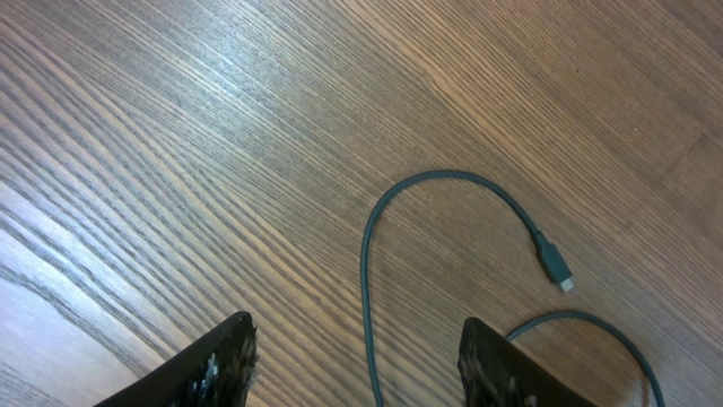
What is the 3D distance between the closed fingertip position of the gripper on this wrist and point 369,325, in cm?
12.9

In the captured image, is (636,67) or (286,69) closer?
(286,69)

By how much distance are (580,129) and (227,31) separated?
22.0cm

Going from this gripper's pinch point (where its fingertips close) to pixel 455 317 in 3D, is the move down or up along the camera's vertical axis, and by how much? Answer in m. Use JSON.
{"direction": "down", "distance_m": 0.035}

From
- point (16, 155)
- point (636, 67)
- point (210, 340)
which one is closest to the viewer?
point (210, 340)

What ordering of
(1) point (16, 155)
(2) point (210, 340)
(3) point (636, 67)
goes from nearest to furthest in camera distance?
(2) point (210, 340)
(1) point (16, 155)
(3) point (636, 67)

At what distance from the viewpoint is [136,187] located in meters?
0.203

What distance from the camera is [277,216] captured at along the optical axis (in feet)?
0.695

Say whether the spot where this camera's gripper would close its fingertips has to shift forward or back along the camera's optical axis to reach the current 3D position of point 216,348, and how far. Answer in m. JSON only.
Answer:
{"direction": "back", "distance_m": 0.023}

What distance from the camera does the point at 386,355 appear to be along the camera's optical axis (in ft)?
0.727

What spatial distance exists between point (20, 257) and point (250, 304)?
0.413 ft

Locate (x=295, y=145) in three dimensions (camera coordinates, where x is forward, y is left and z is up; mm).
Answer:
(212, 38, 34)

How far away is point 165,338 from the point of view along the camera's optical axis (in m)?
0.208

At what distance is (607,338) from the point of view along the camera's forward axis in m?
0.237

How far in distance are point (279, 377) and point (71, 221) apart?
146mm

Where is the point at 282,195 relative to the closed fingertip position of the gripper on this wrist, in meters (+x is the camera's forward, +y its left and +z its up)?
(0.117, 0.045, 0.039)

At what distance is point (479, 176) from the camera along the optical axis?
22.2 centimetres

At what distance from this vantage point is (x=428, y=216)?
221mm

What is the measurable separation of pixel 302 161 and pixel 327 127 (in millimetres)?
24

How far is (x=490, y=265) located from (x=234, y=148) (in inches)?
6.62

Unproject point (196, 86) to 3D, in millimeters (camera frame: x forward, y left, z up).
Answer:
(205, 93, 66)

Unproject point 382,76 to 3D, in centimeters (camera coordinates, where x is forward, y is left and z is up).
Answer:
(21.5, -1.2, 7.5)

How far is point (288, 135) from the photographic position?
211 mm

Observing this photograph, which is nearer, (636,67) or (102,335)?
(102,335)

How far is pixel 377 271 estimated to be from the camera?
0.719ft

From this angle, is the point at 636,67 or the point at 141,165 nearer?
the point at 141,165

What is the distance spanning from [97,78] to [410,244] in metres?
0.199
